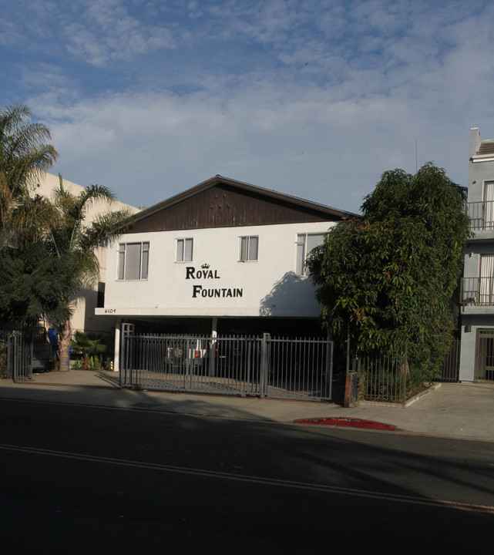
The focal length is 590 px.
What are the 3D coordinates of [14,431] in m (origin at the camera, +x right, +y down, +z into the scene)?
(-4.23, 2.79, 10.64)

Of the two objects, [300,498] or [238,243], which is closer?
[300,498]

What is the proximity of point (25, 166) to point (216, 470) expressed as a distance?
694 inches

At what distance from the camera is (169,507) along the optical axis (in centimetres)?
608

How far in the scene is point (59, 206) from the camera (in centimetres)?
2341

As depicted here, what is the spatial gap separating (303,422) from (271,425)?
1011 mm

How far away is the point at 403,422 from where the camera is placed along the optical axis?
1371cm

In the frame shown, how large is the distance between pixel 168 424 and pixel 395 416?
18.4 feet

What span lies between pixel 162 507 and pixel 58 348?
2104 cm

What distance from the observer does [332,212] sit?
21406mm

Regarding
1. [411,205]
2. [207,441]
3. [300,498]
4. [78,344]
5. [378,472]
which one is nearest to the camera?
[300,498]

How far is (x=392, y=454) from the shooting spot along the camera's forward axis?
9.61m

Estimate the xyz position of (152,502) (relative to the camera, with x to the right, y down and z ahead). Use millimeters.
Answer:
(-1005, 2401, 6266)

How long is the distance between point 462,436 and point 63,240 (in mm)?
17451

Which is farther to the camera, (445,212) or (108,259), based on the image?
(108,259)

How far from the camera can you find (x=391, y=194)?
17.5 meters

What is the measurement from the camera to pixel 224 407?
52.4 feet

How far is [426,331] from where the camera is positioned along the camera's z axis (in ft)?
53.3

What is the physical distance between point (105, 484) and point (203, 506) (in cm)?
149

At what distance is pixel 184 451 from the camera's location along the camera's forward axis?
9.28 meters

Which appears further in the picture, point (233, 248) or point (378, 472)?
point (233, 248)

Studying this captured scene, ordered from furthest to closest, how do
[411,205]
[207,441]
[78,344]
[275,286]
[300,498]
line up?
[78,344] > [275,286] > [411,205] > [207,441] > [300,498]

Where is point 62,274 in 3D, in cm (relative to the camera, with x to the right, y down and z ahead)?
(-718, -13, 2275)
